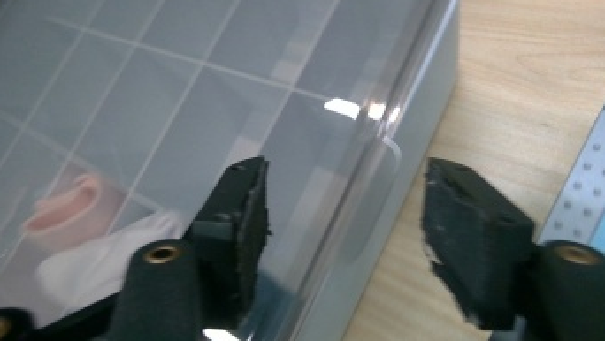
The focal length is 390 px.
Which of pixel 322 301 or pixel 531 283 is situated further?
pixel 322 301

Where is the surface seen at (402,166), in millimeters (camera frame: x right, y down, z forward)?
(45, -2, 172)

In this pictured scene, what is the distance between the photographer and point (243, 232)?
0.241ft

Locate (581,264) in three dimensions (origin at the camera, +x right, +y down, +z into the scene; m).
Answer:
(0.049, 0.016, 0.066)

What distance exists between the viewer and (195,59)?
0.214 meters

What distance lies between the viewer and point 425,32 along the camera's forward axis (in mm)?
137

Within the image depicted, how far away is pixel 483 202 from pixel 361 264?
9.8cm

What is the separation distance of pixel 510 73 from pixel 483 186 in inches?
5.87

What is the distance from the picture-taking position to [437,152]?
203 mm

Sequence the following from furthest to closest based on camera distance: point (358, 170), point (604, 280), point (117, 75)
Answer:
point (117, 75)
point (358, 170)
point (604, 280)

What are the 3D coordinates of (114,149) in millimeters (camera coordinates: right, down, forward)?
(-105, -12, 216)

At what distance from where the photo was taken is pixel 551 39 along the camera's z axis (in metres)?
0.198

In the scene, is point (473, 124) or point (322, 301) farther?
point (473, 124)

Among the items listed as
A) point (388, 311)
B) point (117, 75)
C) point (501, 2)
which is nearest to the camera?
point (388, 311)

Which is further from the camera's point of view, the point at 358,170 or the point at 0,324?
the point at 358,170

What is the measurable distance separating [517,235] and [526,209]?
0.417 feet

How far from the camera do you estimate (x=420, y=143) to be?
18.5cm

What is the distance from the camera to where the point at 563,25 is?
198 millimetres

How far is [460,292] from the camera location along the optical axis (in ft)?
0.264

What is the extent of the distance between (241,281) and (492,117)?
6.76 inches

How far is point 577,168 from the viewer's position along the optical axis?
0.334ft

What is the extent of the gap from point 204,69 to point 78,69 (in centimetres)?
10.4

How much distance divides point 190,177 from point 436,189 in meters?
0.131
